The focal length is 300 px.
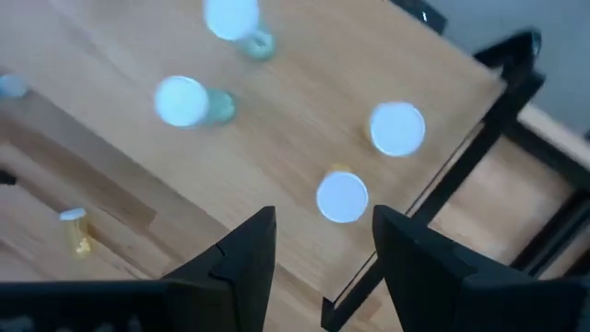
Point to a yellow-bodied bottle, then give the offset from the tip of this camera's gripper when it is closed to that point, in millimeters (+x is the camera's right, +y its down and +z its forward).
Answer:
[343,196], offset (11, -3, 43)

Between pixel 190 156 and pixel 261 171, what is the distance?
0.179 feet

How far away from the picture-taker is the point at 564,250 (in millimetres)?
336

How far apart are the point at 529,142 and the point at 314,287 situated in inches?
11.02

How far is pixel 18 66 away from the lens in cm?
22.4

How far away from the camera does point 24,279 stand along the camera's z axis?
1.395 feet

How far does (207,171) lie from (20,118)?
35.1cm

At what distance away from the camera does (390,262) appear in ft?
0.294

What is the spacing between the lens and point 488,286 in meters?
0.052

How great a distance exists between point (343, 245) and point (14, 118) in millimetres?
461

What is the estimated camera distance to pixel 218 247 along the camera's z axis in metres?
0.072

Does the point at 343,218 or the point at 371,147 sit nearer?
the point at 343,218

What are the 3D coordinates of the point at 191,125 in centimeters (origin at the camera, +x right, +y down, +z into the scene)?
(-5.8, -2.1, 15.7)

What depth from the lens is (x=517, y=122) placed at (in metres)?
0.316

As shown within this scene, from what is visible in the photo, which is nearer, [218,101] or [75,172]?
[218,101]

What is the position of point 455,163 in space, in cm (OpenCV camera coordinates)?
(8.9, -0.1, 17.1)

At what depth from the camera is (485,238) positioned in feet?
1.168

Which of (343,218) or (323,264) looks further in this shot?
(323,264)
